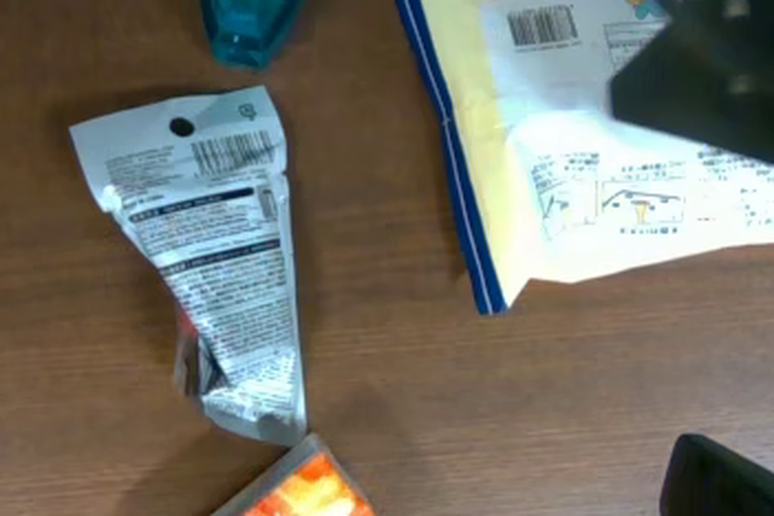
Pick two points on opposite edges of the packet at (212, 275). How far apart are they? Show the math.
Physical size ~ 13.3 cm
Endpoints: (168, 100), (253, 438)
Size in the image = sqrt((253 - 168)**2 + (438 - 100)**2) = 349 px
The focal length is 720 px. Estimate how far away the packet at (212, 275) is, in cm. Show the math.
Distance from the camera = focal length * physical size / size in the image = 720 * 13.3 / 349 = 27.4 cm
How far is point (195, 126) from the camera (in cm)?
27.5
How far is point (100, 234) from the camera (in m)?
0.28
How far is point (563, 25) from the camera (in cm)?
27.7
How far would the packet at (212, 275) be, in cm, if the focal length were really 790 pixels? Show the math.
Distance from the camera = focal length * physical size / size in the image = 790 * 13.3 / 349 = 30.1 cm
